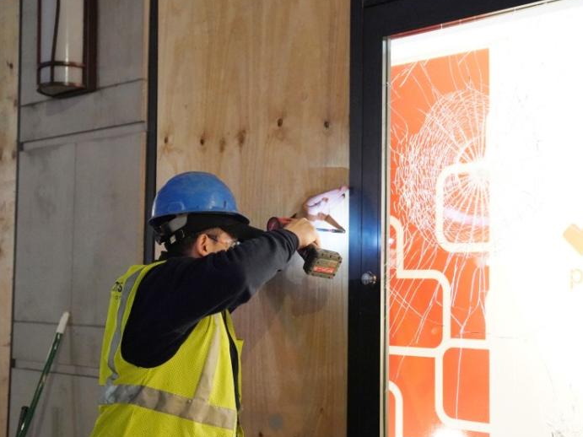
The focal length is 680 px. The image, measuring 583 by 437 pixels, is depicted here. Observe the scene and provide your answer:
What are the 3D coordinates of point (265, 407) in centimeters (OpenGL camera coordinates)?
(-10, -71, -255)

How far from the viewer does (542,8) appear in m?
2.08

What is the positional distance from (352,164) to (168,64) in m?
1.06

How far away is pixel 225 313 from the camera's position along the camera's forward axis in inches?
86.9

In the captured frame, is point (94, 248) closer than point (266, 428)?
No

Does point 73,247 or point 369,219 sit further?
point 73,247

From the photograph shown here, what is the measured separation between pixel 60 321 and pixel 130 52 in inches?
50.7

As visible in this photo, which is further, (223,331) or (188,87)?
(188,87)

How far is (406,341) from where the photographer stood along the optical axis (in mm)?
2296

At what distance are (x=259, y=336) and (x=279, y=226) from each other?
1.54ft

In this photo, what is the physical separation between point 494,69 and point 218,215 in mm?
1006

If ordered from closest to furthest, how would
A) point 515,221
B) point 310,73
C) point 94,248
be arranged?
1. point 515,221
2. point 310,73
3. point 94,248

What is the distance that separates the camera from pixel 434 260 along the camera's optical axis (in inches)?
88.5

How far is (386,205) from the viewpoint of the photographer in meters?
2.36

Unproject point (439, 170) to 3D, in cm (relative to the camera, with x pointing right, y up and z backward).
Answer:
(50, 16, -225)

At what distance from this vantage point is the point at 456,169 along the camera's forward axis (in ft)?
7.25

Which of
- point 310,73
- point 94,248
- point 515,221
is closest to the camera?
point 515,221

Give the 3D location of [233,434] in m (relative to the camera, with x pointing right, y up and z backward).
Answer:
(-0.17, -0.65, -2.03)

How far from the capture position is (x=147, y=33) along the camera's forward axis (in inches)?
121

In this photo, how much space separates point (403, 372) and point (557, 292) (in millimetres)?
599

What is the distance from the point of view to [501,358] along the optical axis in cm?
209

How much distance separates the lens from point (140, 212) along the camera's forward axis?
299 cm

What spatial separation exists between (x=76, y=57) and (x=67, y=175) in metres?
0.56
